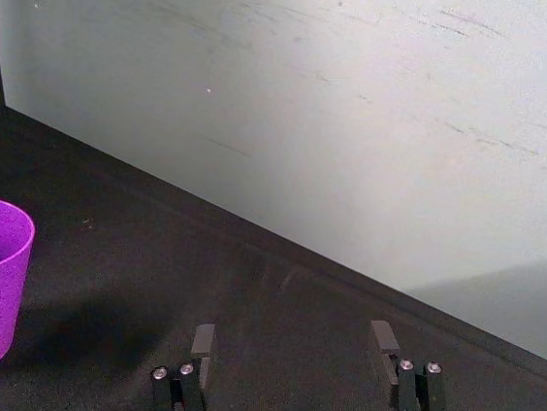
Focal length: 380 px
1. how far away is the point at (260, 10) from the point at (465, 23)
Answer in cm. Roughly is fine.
It's about 32 centimeters.
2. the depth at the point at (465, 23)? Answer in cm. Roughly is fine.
It's 55 centimeters away.
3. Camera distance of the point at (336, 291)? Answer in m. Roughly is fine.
Maybe 0.38 meters.
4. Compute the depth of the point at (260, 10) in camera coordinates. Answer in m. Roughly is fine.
Roughly 0.63 meters from the viewpoint.
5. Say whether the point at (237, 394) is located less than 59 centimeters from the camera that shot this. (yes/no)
Yes.
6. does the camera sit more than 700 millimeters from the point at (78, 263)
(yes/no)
No.
